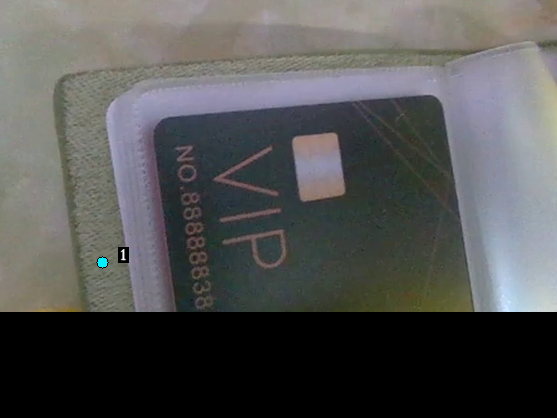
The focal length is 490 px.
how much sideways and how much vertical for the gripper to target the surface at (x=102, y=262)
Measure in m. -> 0.037 metres left, 0.016 metres up
